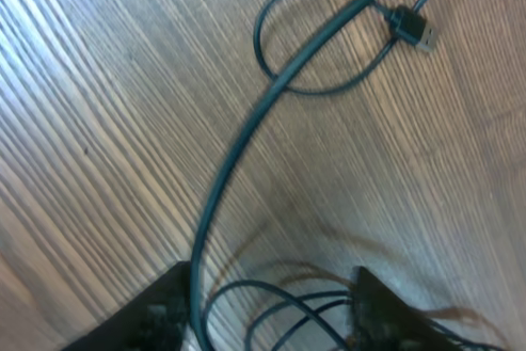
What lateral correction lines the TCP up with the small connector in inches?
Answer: 2.9 to the right
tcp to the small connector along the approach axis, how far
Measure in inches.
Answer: 5.0
